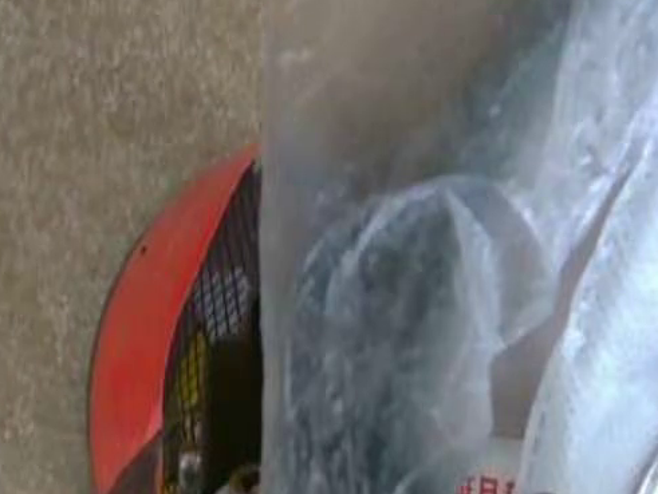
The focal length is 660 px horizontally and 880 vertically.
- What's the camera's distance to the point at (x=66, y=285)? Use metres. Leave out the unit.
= 0.293
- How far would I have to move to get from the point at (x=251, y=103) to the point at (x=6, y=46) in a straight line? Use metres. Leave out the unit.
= 0.130
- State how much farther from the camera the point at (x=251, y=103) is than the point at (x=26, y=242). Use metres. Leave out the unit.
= 0.081
